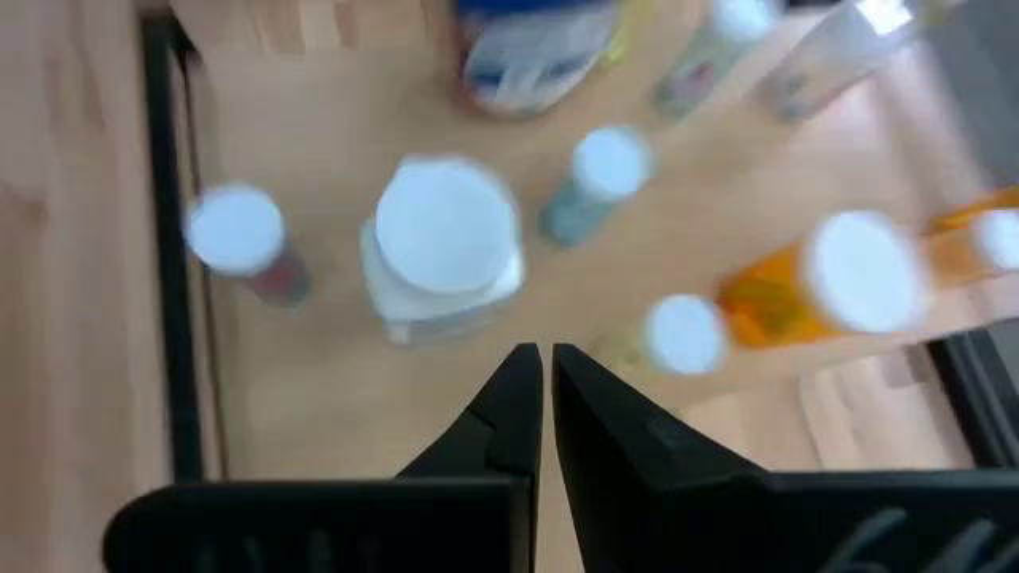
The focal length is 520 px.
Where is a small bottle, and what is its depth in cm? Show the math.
Location: (613, 164)
Opposite edges: (571, 163), (615, 207)
Apparent size = √((615 − 571)² + (207 − 163)²) = 62 px
Real size ≈ 2.2 cm
Distance from the camera = focal length × real size / apparent size = 520 × 2.2 / 62 = 18.5 cm
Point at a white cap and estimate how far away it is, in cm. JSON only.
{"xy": [234, 231], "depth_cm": 15.2}
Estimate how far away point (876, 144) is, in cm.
28.2
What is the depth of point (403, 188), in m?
0.141
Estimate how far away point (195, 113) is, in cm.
22.1
